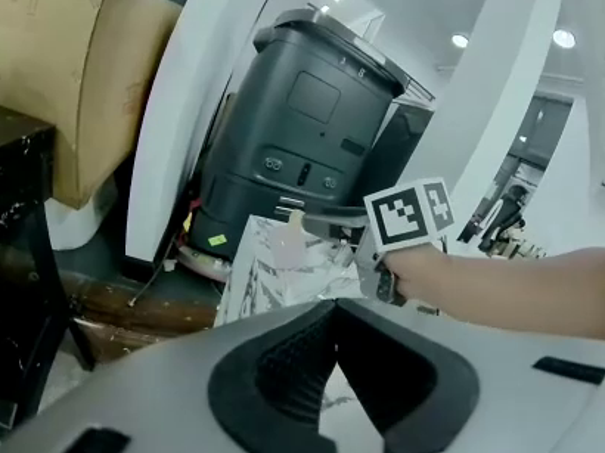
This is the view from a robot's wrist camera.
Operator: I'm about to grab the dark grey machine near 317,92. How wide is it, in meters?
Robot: about 0.521 m
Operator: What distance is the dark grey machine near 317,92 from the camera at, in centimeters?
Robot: about 68.0 cm
